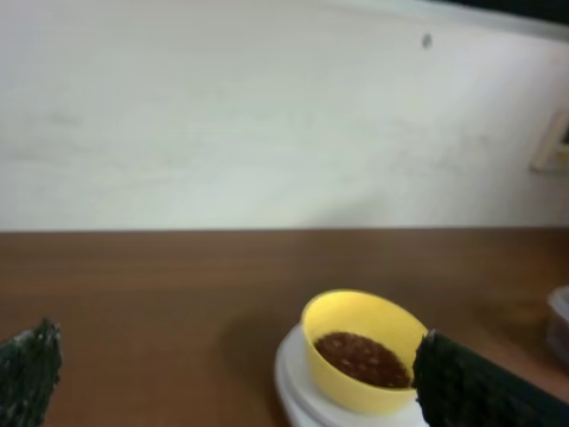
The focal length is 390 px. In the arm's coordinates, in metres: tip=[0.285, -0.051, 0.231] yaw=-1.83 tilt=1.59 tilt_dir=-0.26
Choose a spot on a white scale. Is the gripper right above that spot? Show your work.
White scale: at (292, 380)
Where the gripper would land: below the image
Offset right in the image ≈ 0.068 m
Offset up in the image ≈ 0.178 m
Image right, in the arm's axes = (cos(yaw), sin(yaw)) = (cos(-1.83), sin(-1.83)) = (-0.256, -0.967)
Image up, in the arm's axes = (-sin(yaw), cos(yaw)) = (0.967, -0.256)
Move = offset right · image right + offset up · image up = 0.068 · (-0.256, -0.967) + 0.178 · (0.967, -0.256) = (0.155, -0.111) m
Goal = tip + move = (0.285, -0.051) + (0.155, -0.111) = (0.440, -0.162) m
Distance to move = √(0.155² + (-0.111)²) = 0.191 m
Lined up (within 0.02 m)? 0.191 ≥ 0.02, so no
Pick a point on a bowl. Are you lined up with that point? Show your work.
Bowl: at (352, 312)
Where the gripper would land: below the image
Offset right in the image ≈ 0.133 m
Offset up in the image ≈ 0.244 m
Image right, in the arm's axes = (cos(yaw), sin(yaw)) = (cos(-1.83), sin(-1.83)) = (-0.256, -0.967)
Image up, in the arm's axes = (-sin(yaw), cos(yaw)) = (0.967, -0.256)
Move = offset right · image right + offset up · image up = 0.133 · (-0.256, -0.967) + 0.244 · (0.967, -0.256) = (0.202, -0.191) m
Goal = tip + move = (0.285, -0.051) + (0.202, -0.191) = (0.487, -0.242) m
Distance to move = √(0.202² + (-0.191)²) = 0.278 m
Lined up (within 0.02 m)? 0.278 ≥ 0.02, so no
